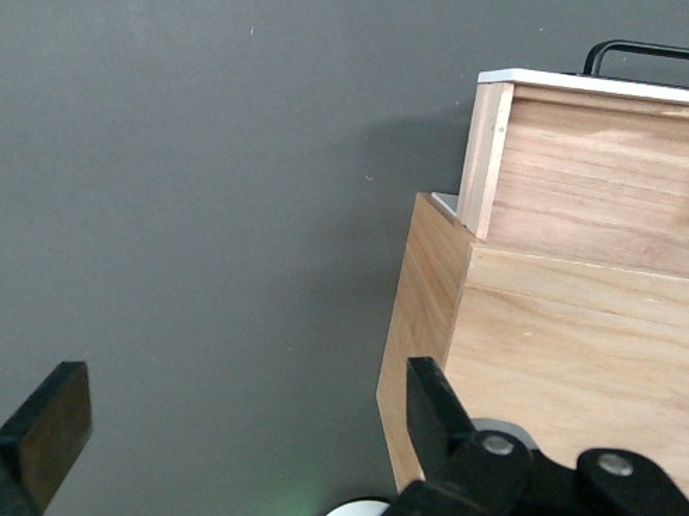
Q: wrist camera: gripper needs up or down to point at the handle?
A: Up
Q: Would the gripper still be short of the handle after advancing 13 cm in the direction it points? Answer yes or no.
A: Yes
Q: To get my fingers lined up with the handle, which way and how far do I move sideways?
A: Right: 28.2 cm
